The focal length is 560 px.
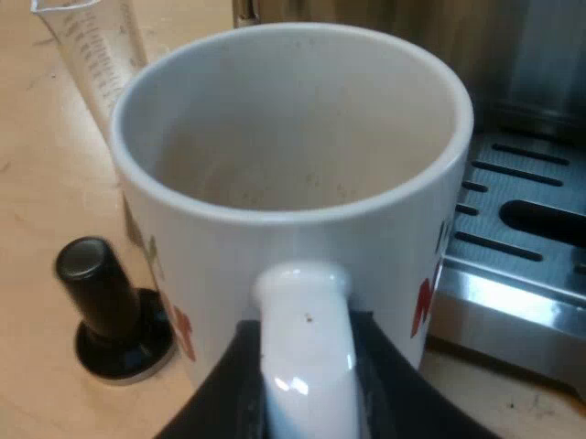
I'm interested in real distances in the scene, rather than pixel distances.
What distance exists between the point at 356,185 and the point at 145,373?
16.2 centimetres

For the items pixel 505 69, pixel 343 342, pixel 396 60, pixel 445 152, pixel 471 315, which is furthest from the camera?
pixel 505 69

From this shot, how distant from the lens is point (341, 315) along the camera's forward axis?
100 millimetres

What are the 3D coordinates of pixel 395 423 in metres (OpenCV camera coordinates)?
(0.012, 0.025, 0.071)

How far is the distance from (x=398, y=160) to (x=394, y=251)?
0.165 ft

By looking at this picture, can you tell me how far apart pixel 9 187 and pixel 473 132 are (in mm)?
304

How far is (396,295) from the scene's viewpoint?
13.0cm

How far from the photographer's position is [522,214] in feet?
0.856

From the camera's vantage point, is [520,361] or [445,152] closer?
[445,152]

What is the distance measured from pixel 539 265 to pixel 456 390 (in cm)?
7.1

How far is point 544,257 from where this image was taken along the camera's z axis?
0.241 m

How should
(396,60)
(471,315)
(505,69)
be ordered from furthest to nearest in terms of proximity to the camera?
1. (505,69)
2. (471,315)
3. (396,60)

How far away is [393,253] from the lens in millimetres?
118

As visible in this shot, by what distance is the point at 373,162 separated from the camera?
16.9 centimetres

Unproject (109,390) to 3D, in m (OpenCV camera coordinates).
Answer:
(-0.094, 0.079, 0.277)

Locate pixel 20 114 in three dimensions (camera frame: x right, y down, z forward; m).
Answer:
(-0.220, -0.090, 0.442)

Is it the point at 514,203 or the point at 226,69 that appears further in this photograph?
the point at 514,203

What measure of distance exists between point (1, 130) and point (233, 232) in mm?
397

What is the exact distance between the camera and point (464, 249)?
0.811 ft

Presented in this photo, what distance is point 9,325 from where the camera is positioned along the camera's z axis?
307 mm

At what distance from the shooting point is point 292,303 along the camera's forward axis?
0.101 m

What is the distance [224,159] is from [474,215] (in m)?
0.140
